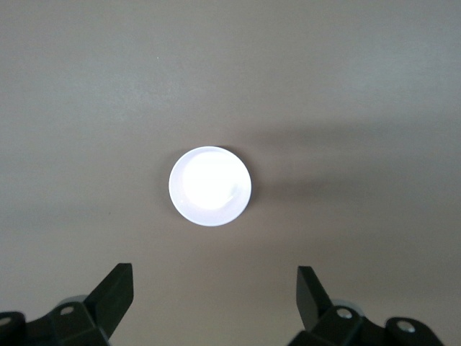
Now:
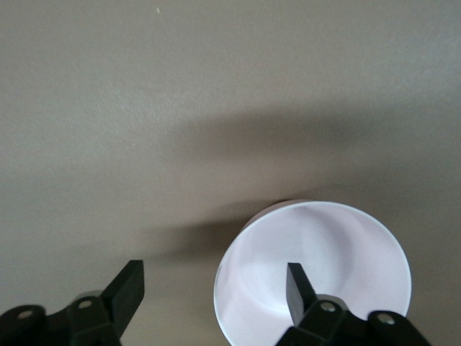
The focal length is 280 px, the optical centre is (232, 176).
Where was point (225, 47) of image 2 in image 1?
[185, 76]
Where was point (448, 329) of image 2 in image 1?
[283, 223]
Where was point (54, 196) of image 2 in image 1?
[99, 136]
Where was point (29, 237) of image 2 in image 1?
[84, 155]
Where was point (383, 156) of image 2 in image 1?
[255, 134]
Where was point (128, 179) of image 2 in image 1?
[135, 132]
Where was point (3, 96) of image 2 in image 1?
[82, 87]
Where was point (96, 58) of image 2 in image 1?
[126, 74]
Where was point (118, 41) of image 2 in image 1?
[137, 68]
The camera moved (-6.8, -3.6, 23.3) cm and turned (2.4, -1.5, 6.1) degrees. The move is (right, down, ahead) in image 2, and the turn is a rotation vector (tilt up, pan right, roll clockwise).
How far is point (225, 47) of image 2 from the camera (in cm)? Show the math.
In image 1: (185, 76)
Lens distortion: small
Without the rotation = (185, 76) rotated by (-2.4, 1.5, -6.1) degrees = (184, 94)
Parallax in y = 94 − 47 = 47 px
Pixels from centre = 94 − 176 = -82 px
Depth = (focal length × move down − pixels from centre × move ahead) / parallax = (280 × (-3.6) − (-82) × 23.3) / 47 = (-1008 − (-1910.6)) / 47 = 902.6 / 47 = 19.2 cm
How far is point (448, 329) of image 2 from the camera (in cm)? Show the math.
In image 1: (283, 223)
Lens distortion: small
Without the rotation = (283, 223) rotated by (-2.4, 1.5, -6.1) degrees = (296, 229)
Parallax in x = 296 − 448 = -152 px
Pixels from centre = 296 − 232 = 64 px
Depth = (focal length × move right − pixels from centre × move ahead) / parallax = (280 × (-6.8) − 64 × 23.3) / (-152) = (-1904 − 1491.2) / (-152) = -3395.2 / (-152) = 22.3 cm
